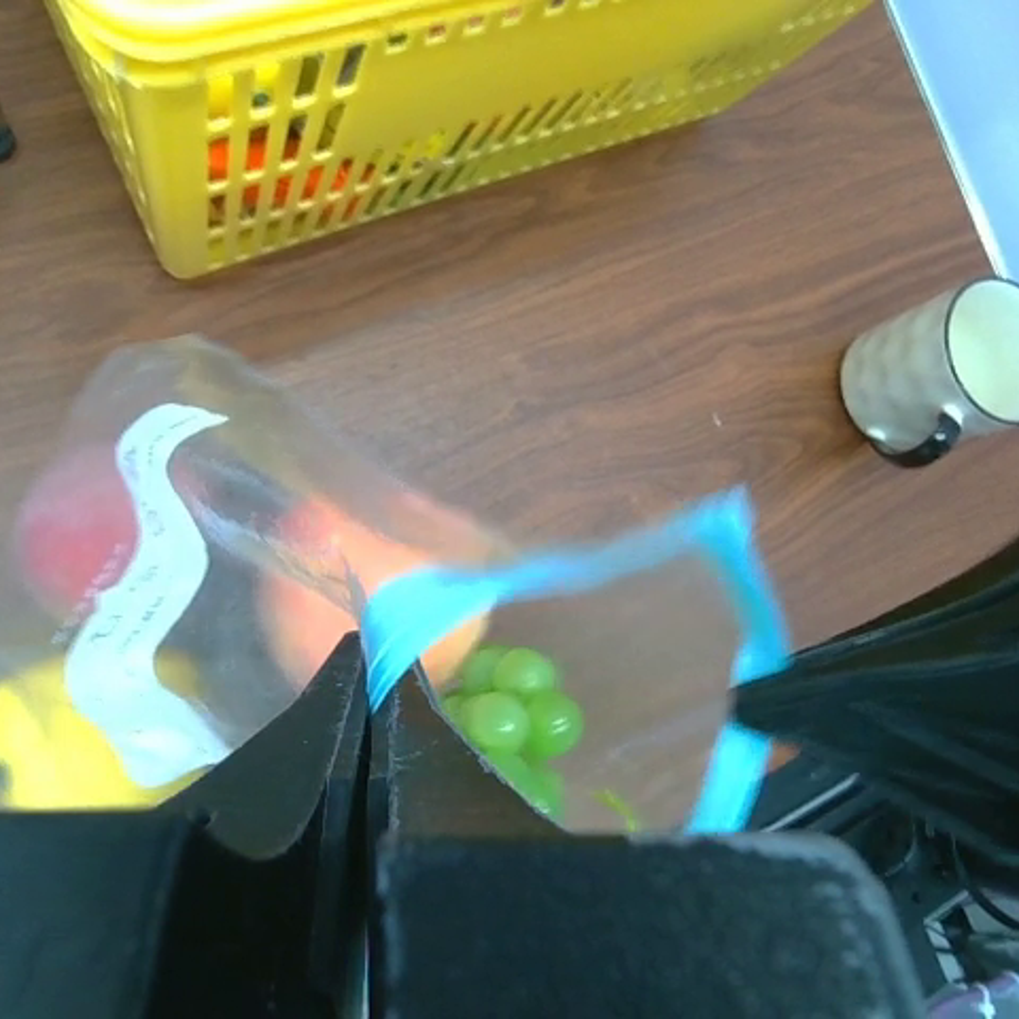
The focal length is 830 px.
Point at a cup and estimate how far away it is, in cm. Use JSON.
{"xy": [954, 372], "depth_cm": 46.2}
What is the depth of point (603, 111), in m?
0.431
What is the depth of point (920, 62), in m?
0.622
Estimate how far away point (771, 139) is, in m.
0.560
